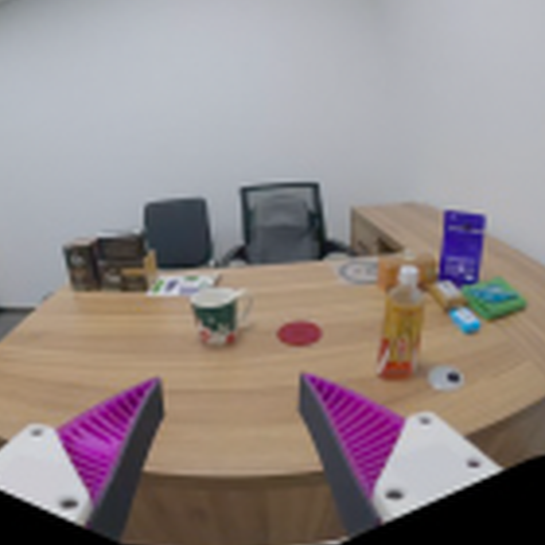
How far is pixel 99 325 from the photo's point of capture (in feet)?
2.373

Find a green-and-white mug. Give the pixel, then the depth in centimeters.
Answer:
[216, 317], 61.9 centimeters

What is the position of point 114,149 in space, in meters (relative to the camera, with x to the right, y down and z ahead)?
(-0.963, -0.753, 1.841)

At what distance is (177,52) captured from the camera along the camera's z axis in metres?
1.657

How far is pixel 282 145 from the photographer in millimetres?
1937

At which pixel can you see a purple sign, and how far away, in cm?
[465,247], 78.0 cm

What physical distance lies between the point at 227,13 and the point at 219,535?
2574 mm

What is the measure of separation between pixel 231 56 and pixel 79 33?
1042 mm

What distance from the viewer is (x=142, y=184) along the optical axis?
6.377 feet

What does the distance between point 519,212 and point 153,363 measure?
4.116 ft

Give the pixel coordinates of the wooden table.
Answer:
[145,371]

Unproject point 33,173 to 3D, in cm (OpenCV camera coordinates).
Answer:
(-161.5, -65.9, 182.1)

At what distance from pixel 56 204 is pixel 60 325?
1637 mm

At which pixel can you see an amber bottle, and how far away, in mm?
(402, 321), 474 mm

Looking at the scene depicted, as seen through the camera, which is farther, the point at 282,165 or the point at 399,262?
the point at 282,165

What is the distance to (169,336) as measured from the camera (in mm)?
685

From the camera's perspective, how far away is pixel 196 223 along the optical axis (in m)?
1.825

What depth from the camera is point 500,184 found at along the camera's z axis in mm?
1071

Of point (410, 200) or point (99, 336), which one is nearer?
point (99, 336)

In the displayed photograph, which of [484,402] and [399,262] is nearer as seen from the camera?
[484,402]

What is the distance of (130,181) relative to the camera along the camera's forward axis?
192.7 cm
